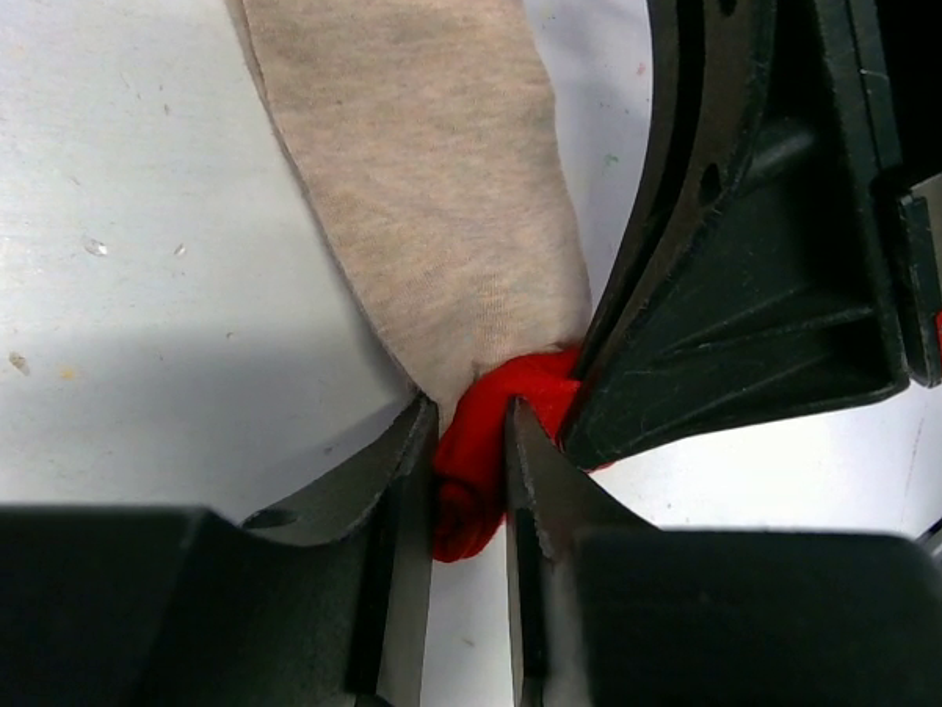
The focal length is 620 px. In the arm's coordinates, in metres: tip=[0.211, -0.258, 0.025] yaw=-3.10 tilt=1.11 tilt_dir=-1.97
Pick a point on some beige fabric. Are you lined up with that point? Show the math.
Beige fabric: at (405, 87)
Where the gripper would land if lowered vertically: (475, 407)
Error right in the picture: about -0.015 m
Error up in the picture: about 0.080 m
Picture right, in the arm's axes = (cos(yaw), sin(yaw)) = (cos(-3.10), sin(-3.10)) = (-0.999, -0.042)
Picture up, in the arm's axes = (-sin(yaw), cos(yaw)) = (0.042, -0.999)
Move = error right * picture right + error up * picture up = -0.015 * (-0.999, -0.042) + 0.080 * (0.042, -0.999) = (0.018, -0.079) m
Goal = tip + move = (0.211, -0.258) + (0.018, -0.079) = (0.229, -0.337) m
Distance to move = sqrt(0.018^2 + (-0.079)^2) = 0.081 m
Lined up (within 0.02 m)? 0.081 >= 0.02, so no
